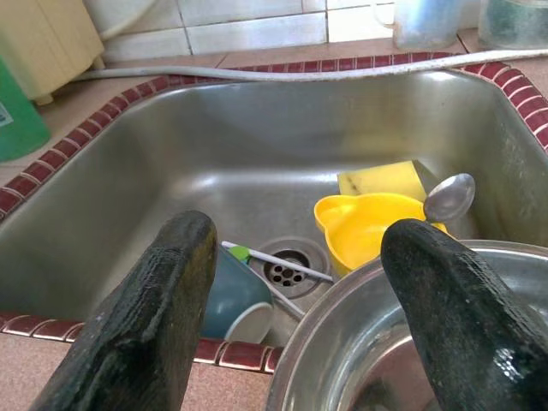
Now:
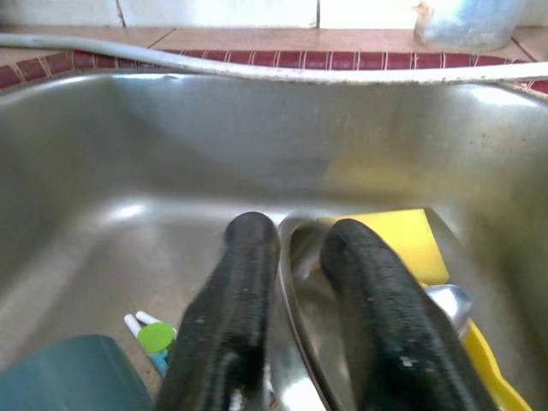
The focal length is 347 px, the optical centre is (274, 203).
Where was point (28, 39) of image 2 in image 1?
[138, 71]
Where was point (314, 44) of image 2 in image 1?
[326, 55]
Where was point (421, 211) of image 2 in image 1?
[410, 162]
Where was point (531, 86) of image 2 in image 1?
[464, 69]
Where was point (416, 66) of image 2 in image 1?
[393, 63]
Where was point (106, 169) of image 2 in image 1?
[189, 153]
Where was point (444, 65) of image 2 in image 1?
[412, 60]
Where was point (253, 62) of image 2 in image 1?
[287, 70]
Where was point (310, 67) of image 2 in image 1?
[325, 70]
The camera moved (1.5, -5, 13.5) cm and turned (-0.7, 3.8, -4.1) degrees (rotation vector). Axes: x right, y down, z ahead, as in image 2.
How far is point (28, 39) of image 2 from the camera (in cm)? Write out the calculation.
Same point in image 1: (138, 71)
Lens distortion: small
Without the rotation = (138, 71) rotated by (0.7, -3.8, 4.1) degrees = (120, 52)
Disparity in x = 120 − 28 = 92 px
Pixels from centre = 120 − 274 = -154 px
Depth = (focal length × move right − pixels from centre × move ahead) / disparity = (347 × 1.5 − (-154) × 13.5) / 92 = (520.5 − (-2079)) / 92 = 2599.5 / 92 = 28.3 cm
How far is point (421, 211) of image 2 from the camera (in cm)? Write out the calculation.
Same point in image 1: (410, 162)
Lens distortion: small
Without the rotation = (410, 162) rotated by (0.7, -3.8, 4.1) degrees = (387, 168)
Disparity in y = 168 − 211 = -43 px
Pixels from centre = 168 − 203 = -35 px
Depth = (focal length × move down − pixels from centre × move ahead) / disparity = (347 × (-5) − (-35) × 13.5) / (-43) = (-1735 − (-472.5)) / (-43) = -1262.5 / (-43) = 29.4 cm
